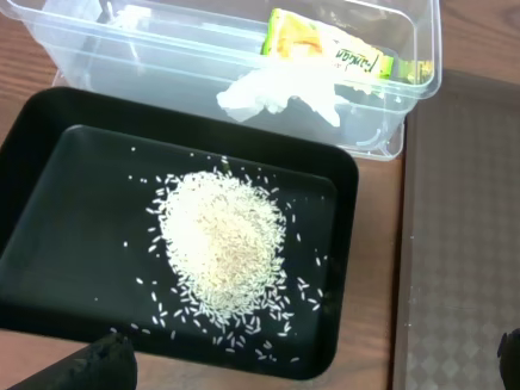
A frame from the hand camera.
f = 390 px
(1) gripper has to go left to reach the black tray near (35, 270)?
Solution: yes
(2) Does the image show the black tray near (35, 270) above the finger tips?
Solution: yes
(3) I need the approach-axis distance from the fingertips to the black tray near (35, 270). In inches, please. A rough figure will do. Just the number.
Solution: 7
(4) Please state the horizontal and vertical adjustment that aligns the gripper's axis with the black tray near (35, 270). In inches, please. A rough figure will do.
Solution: left by 8; down by 4
